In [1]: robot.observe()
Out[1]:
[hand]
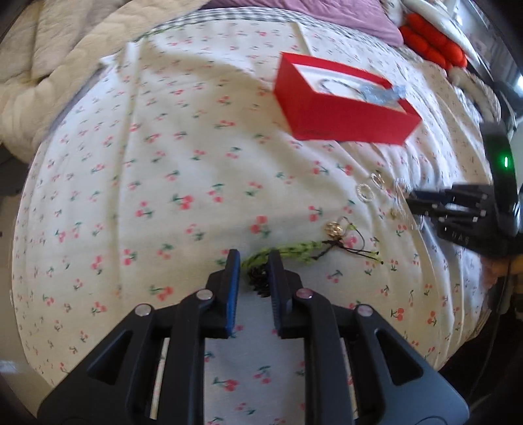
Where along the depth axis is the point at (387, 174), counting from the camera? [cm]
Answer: 19.0
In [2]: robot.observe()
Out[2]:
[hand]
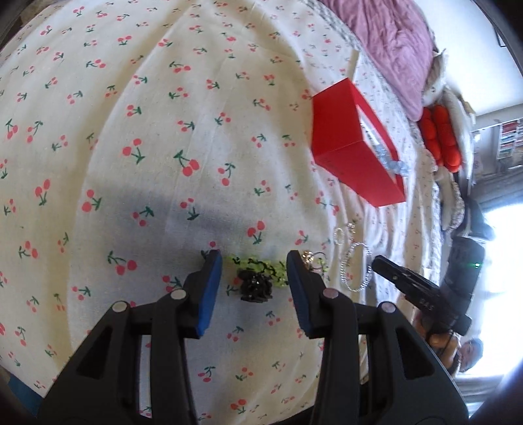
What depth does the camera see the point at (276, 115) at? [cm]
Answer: 17.0
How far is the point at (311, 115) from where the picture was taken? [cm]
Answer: 19.4
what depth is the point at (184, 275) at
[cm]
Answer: 11.3
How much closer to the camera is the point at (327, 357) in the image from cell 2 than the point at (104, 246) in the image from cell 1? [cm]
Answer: 9.7
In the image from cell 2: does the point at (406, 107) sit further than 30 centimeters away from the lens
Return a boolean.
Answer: true
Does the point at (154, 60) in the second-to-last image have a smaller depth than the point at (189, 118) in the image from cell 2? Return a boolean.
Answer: false
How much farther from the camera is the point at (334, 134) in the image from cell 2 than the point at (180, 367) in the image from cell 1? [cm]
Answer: 13.1
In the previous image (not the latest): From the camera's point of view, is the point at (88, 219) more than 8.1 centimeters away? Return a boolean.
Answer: true
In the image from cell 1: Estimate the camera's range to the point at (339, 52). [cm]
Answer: 29.3
